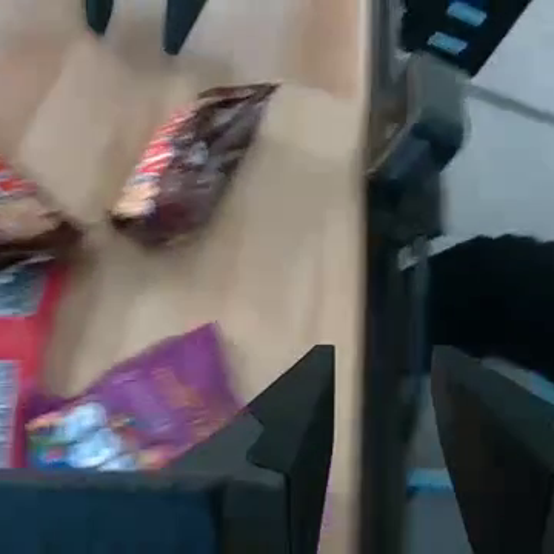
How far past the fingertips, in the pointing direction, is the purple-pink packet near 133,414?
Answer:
0.026 meters
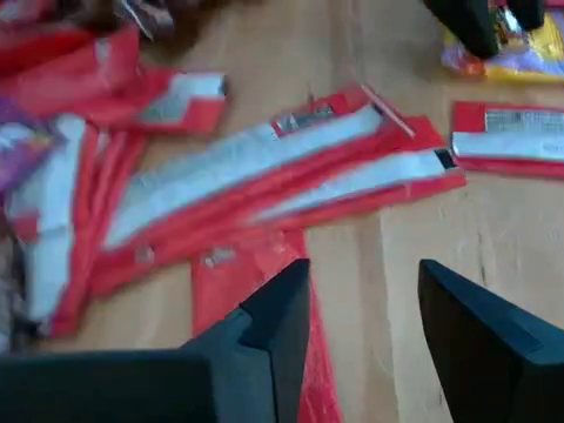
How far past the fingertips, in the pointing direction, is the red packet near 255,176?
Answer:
0.075 meters
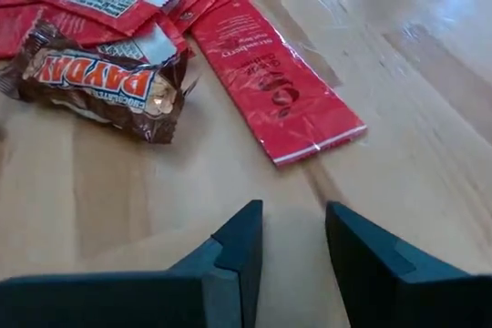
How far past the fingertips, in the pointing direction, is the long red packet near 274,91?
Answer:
0.054 meters
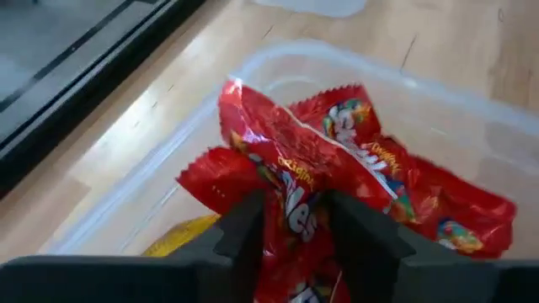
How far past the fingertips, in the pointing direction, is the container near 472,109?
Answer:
0.083 meters
